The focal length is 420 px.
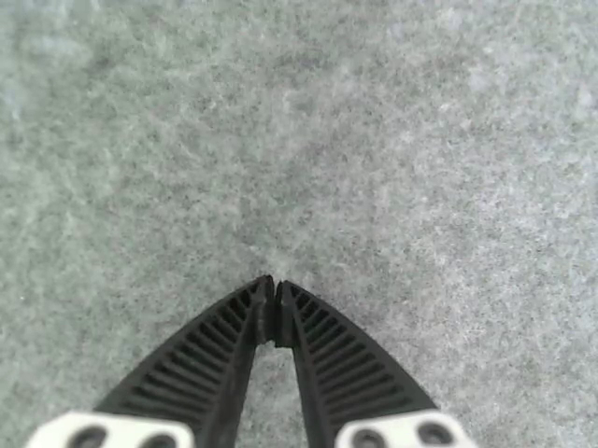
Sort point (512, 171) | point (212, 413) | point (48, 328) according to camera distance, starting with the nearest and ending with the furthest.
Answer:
point (212, 413) → point (48, 328) → point (512, 171)

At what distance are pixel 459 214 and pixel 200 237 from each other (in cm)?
8.6

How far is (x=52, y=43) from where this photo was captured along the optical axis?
12.7 cm

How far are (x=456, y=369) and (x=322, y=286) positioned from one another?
0.174 ft

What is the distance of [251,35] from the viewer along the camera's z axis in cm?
13.6

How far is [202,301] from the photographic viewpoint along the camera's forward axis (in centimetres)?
13.0

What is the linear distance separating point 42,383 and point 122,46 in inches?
4.06

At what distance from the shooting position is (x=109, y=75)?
0.129 meters

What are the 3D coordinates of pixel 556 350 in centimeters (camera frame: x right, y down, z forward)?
(8.5, 4.3, 14.5)

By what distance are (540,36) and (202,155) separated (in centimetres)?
12.6

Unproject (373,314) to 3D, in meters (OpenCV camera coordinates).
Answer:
(0.021, 0.029, 0.138)

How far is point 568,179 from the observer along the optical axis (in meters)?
0.149

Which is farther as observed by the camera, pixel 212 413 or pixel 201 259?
pixel 201 259

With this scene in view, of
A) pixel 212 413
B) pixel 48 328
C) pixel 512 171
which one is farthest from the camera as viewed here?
pixel 512 171

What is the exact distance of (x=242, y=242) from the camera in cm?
13.3

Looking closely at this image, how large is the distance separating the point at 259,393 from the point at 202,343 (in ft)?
0.134

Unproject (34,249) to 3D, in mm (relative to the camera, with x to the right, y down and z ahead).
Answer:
(-80, 7, 124)

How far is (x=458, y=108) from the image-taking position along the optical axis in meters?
0.145

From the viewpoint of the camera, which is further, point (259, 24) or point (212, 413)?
point (259, 24)

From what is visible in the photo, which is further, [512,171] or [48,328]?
[512,171]

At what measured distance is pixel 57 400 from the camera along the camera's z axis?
0.401 feet

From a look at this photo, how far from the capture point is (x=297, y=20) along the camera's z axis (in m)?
0.138

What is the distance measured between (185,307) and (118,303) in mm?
19
